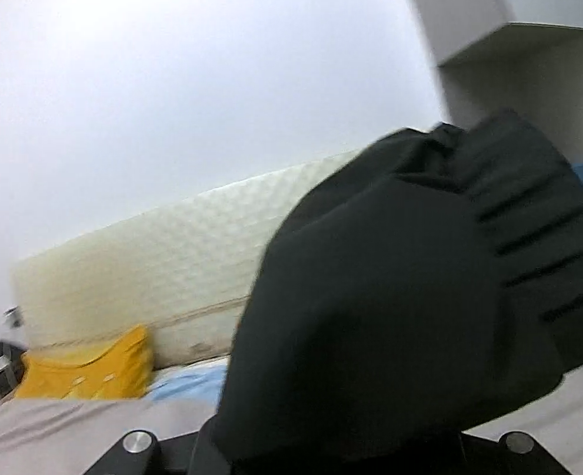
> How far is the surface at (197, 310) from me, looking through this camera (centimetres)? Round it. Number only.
117
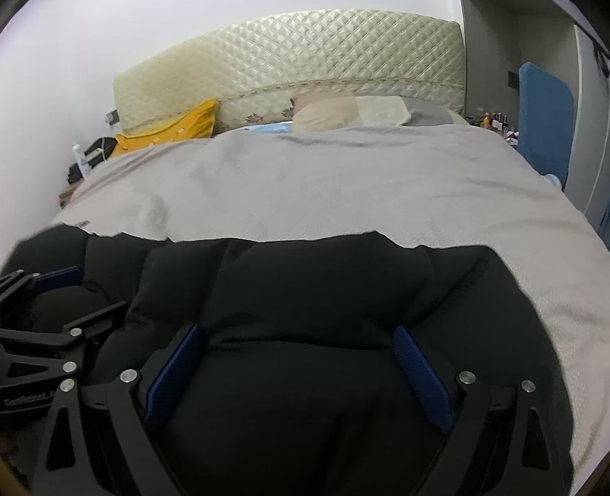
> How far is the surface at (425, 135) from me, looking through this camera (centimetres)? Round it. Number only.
55
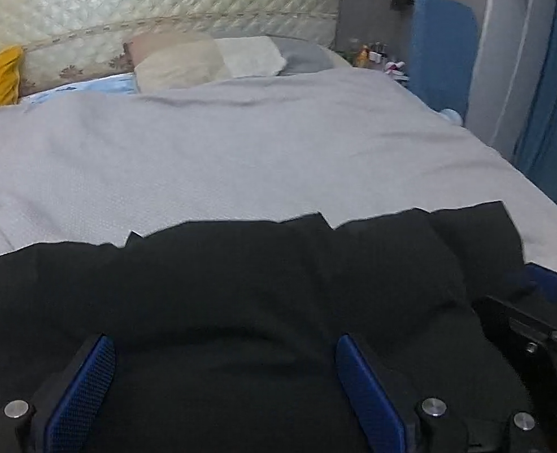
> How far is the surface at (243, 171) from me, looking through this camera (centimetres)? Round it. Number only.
52
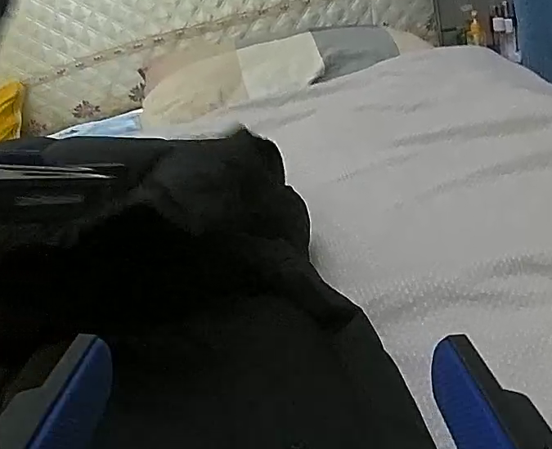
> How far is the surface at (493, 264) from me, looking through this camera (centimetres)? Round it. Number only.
40
